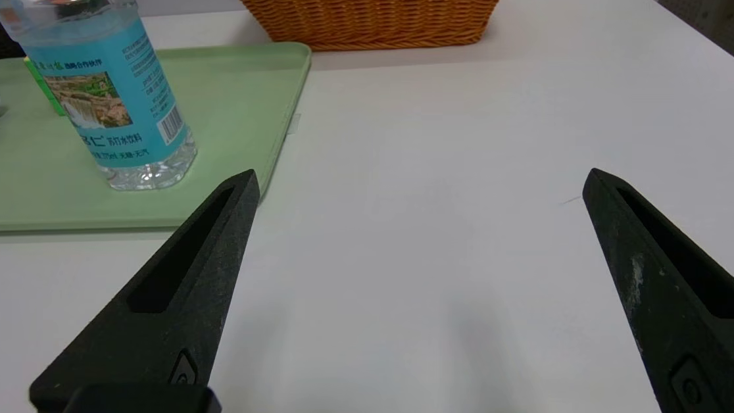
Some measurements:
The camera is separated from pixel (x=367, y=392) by 7.4 inches.
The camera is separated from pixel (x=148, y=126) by 10.8 inches.
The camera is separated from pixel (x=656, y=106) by 13.0 inches.
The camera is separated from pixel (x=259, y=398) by 7.5 inches.
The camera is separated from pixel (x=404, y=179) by 11.5 inches.
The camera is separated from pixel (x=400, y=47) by 17.7 inches.
